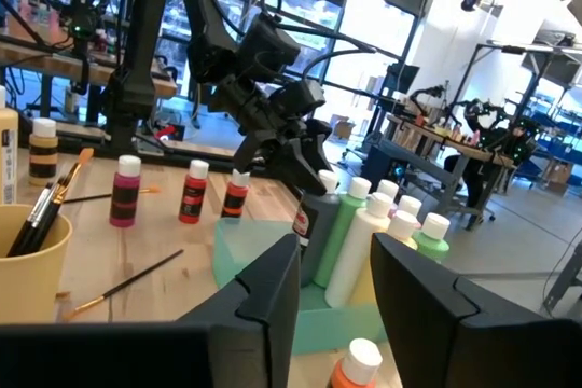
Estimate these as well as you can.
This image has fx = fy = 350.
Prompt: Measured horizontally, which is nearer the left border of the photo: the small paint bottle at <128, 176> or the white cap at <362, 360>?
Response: the small paint bottle

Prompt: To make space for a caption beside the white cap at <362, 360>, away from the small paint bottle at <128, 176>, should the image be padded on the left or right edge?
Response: right

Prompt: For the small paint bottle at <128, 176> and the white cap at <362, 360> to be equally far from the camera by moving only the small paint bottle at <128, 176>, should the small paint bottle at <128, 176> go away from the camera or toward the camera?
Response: toward the camera

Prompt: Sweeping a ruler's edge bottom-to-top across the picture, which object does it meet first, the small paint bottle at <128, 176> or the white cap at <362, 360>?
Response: the white cap

